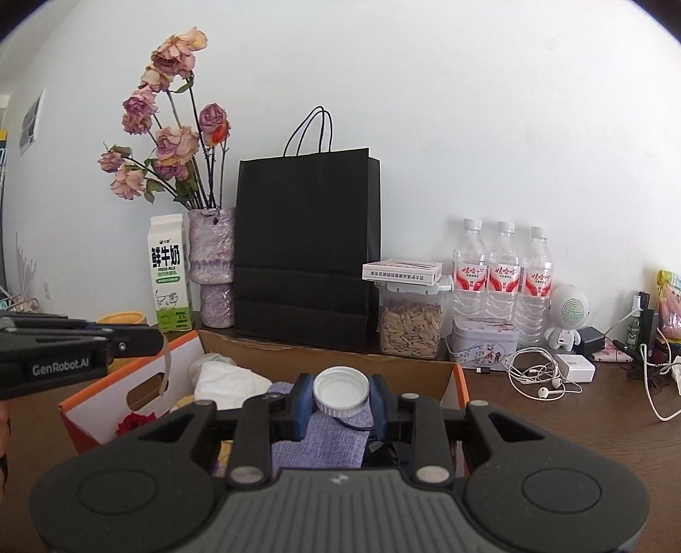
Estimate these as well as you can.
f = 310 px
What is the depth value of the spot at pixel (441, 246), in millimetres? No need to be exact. 550
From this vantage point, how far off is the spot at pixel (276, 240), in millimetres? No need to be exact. 524
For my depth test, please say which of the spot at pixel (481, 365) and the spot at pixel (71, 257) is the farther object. spot at pixel (71, 257)
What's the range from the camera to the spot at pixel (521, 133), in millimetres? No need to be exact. 449
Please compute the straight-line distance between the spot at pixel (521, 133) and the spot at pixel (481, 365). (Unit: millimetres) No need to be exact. 424
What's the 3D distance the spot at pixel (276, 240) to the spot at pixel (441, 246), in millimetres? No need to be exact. 293
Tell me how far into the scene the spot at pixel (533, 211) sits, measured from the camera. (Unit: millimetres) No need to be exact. 480
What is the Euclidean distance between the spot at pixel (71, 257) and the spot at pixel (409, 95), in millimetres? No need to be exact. 1306
